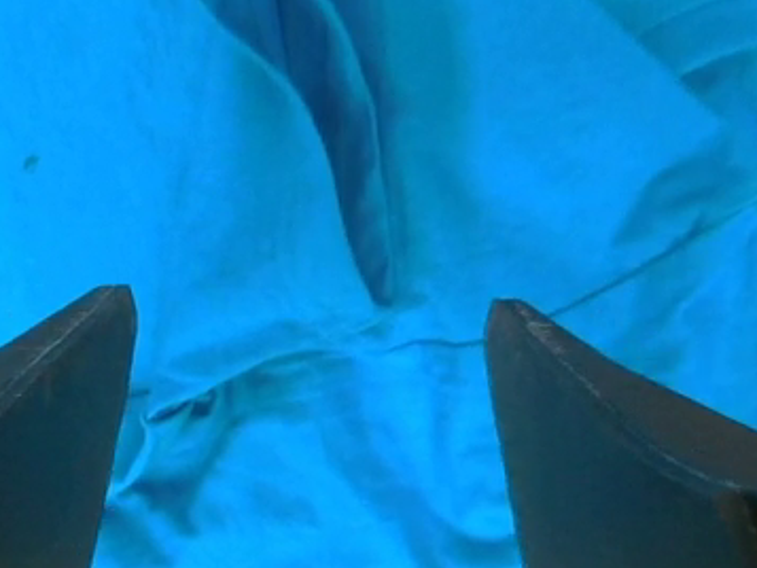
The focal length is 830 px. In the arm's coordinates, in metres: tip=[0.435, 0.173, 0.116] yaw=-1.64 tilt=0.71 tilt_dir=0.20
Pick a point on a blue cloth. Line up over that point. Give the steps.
Blue cloth: at (325, 26)
Where the gripper would land: (381, 218)
Offset right in the image ~ -0.017 m
Offset up in the image ~ 0.053 m
Image right, in the arm's axes = (cos(yaw), sin(yaw)) = (cos(-1.64), sin(-1.64)) = (-0.069, -0.998)
Image up, in the arm's axes = (-sin(yaw), cos(yaw)) = (0.998, -0.069)
Move = offset right * image right + offset up * image up = -0.017 * (-0.069, -0.998) + 0.053 * (0.998, -0.069) = (0.054, 0.013) m
New position = tip + move = (0.435, 0.173) + (0.054, 0.013) = (0.489, 0.186) m
Distance to move = sqrt(0.054**2 + 0.013**2) = 0.056 m
Lined up before the move (within 0.02 m)? 0.056 >= 0.02, so no
